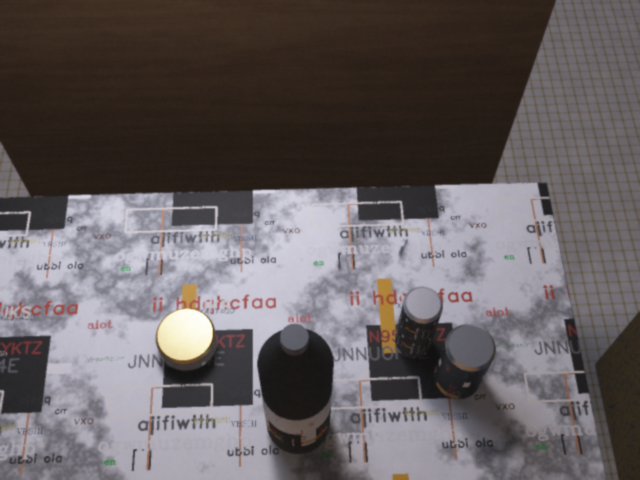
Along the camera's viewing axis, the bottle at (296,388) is 3.0 ft out.
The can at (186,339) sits 3.9 ft from the camera.
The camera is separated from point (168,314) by 4.0 ft.
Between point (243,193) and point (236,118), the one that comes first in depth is point (243,193).
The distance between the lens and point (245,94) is 4.9 ft.
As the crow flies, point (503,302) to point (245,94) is 1.9 ft.
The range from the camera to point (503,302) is 4.1 ft.
